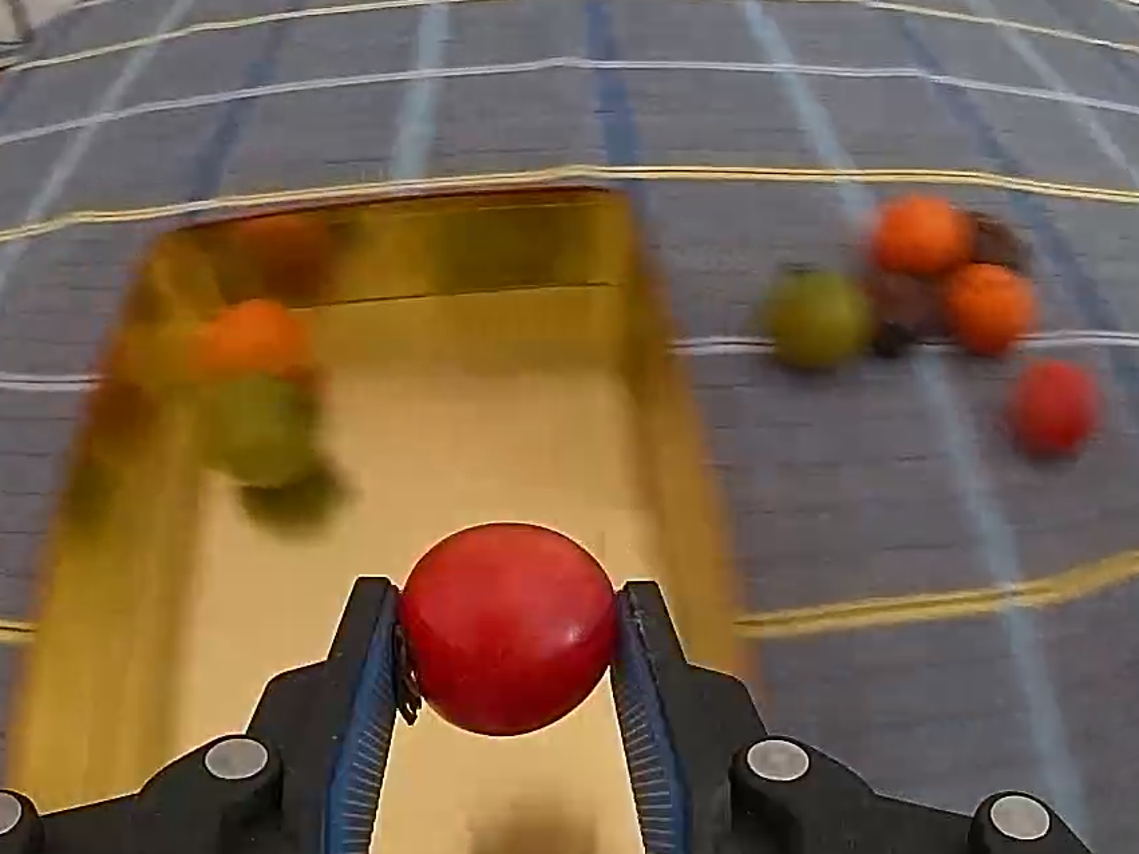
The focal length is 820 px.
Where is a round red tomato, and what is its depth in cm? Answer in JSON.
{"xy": [509, 615], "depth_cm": 10.4}
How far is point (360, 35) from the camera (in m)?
0.476
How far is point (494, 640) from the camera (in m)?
0.103
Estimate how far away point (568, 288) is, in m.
0.313
